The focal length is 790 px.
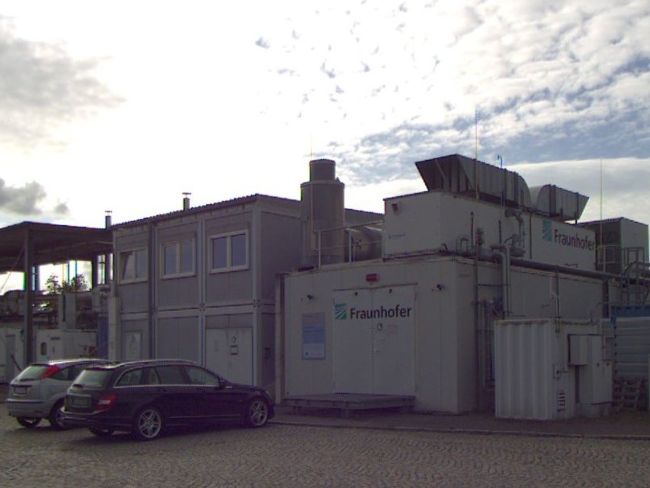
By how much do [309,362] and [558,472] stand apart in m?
11.0

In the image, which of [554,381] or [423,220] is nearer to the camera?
[554,381]

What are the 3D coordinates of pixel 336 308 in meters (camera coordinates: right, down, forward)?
(0.27, 1.59, 20.41)

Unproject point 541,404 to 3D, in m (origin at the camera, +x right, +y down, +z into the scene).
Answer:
(4.48, 3.19, 16.33)

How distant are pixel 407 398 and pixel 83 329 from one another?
21.2 metres

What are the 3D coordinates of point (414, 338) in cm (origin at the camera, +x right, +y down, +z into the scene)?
(209, 213, 1863)

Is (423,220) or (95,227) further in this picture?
(95,227)

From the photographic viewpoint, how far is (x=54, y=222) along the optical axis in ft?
115

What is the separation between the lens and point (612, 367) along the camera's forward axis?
63.0 feet

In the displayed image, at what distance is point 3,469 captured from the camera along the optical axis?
10.4 meters

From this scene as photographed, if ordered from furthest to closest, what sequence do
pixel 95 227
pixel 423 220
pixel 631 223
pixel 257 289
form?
1. pixel 95 227
2. pixel 631 223
3. pixel 257 289
4. pixel 423 220

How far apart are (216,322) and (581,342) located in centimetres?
1074

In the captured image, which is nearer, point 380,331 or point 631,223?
point 380,331

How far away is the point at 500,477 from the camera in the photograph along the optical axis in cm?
1013

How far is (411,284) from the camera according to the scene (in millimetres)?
18832

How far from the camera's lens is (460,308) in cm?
1842

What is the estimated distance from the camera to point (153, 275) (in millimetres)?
25657

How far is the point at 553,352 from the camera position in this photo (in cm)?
1671

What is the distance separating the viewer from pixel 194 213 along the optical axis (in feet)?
80.2

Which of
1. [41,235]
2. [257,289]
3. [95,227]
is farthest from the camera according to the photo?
[41,235]

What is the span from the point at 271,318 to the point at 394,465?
11.2m

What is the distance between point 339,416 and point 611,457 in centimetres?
628

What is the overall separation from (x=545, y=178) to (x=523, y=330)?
7.92 meters
